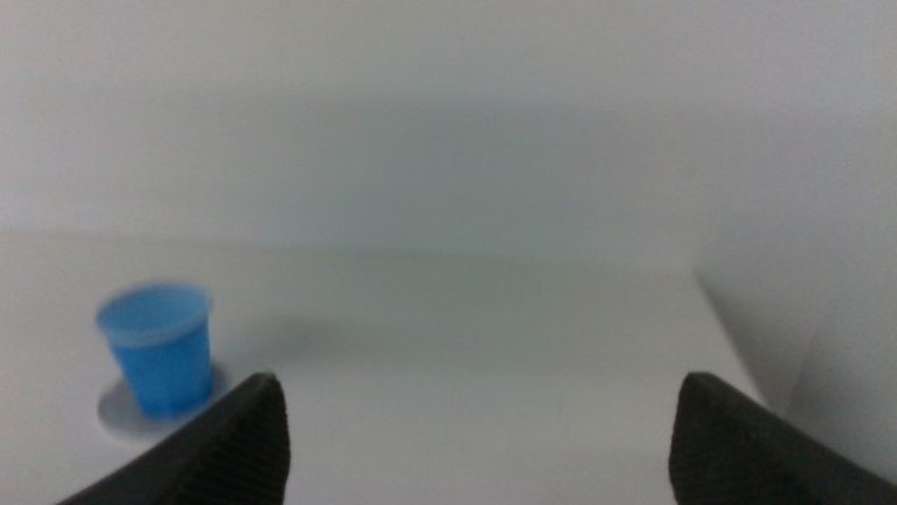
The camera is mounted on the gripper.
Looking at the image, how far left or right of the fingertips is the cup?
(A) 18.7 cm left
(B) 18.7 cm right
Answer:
(A)
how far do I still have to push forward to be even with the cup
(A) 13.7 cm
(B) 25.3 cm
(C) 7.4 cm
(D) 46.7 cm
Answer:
(B)
